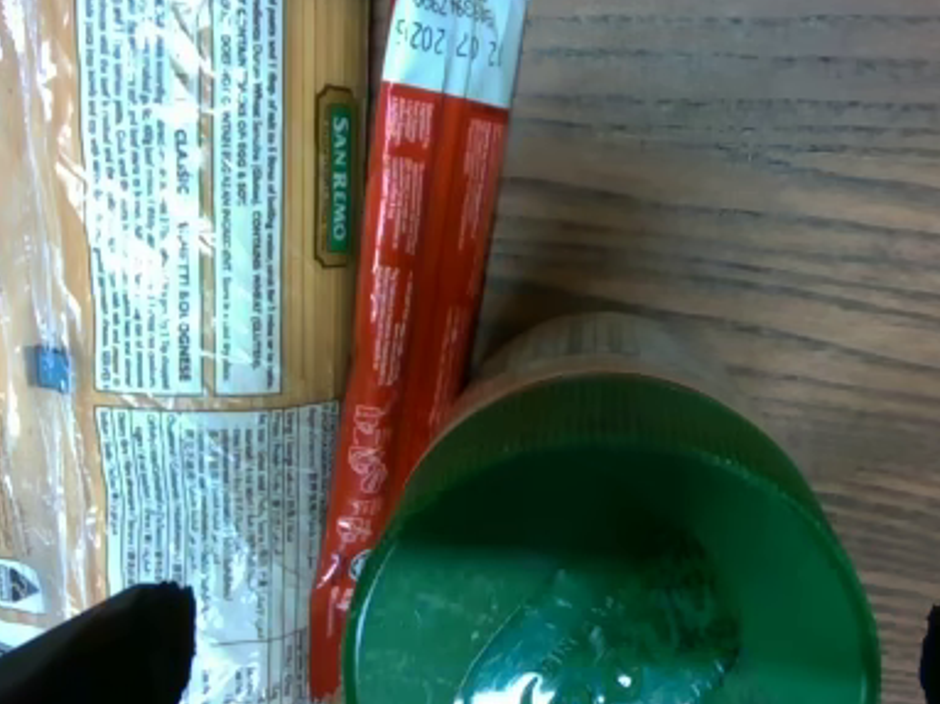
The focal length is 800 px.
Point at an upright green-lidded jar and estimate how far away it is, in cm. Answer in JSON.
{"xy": [612, 565], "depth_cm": 9.3}
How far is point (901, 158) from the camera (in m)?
0.162
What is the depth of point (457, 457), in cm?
9.8
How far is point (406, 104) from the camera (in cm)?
14.4
